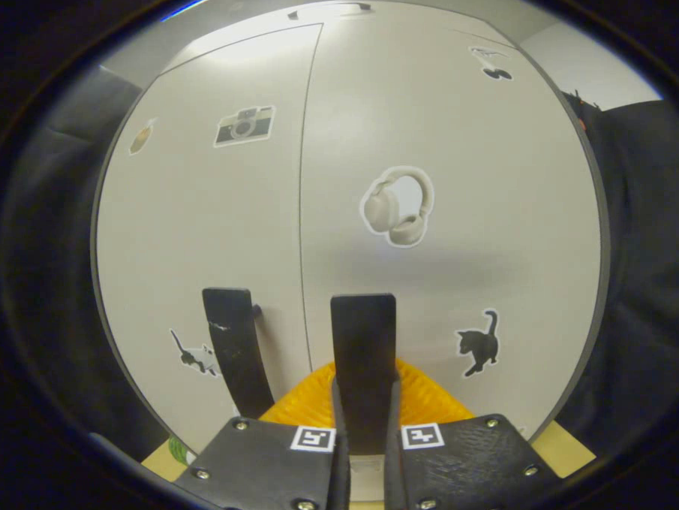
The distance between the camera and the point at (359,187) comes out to 141 millimetres.
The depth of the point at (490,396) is 134 millimetres.
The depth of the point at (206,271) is 154 millimetres.
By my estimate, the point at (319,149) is 143 millimetres from the camera.
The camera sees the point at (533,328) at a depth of 127 millimetres.
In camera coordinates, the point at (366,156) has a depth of 140 millimetres.
